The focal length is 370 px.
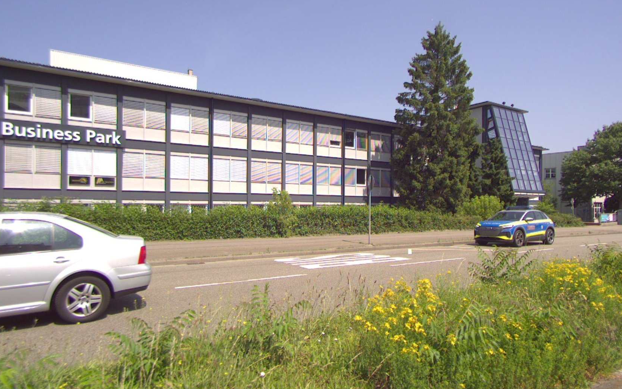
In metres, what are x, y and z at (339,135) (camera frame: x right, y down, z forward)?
(2.78, -5.44, 35.93)

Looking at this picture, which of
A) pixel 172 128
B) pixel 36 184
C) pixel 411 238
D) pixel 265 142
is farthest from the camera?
pixel 265 142

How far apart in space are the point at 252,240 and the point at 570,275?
37.4ft

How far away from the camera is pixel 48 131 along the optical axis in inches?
917

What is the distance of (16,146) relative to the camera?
22678mm

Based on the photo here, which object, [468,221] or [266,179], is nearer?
[468,221]

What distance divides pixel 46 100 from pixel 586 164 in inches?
2739

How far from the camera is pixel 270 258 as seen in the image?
431 inches

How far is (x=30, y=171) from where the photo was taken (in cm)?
2298

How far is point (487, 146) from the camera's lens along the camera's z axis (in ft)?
119

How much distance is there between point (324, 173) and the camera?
35086 mm

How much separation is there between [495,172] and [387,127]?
11340 mm

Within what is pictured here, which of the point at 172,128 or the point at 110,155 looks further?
the point at 172,128

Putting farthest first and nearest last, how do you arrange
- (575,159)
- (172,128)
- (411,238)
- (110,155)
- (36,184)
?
(575,159), (172,128), (110,155), (36,184), (411,238)

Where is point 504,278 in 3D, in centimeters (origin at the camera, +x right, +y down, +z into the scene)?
(277, 116, 531)

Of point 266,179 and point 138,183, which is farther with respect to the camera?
point 266,179

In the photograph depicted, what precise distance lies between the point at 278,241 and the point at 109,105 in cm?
1850

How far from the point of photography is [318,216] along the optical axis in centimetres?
1926

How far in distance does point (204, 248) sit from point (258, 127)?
2063 cm

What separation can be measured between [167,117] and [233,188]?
23.6 ft

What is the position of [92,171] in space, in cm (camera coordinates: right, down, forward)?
(-1486, -152, 2482)

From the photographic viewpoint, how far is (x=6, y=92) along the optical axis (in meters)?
22.2

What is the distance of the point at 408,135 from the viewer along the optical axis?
3223cm
